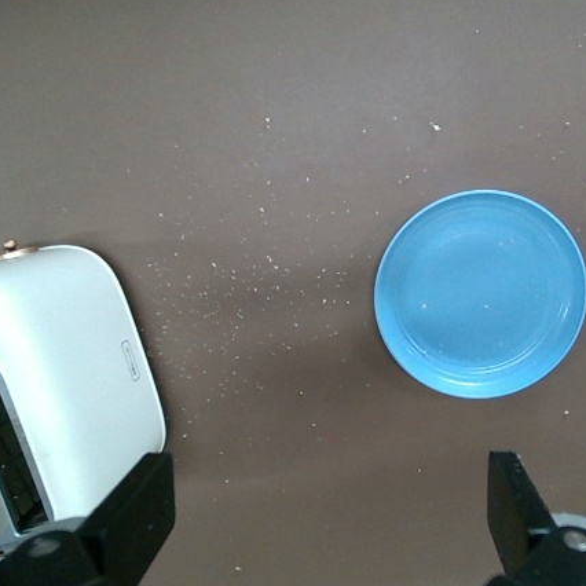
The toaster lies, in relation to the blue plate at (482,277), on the left side of it in the image.
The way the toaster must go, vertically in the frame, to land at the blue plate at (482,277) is up.
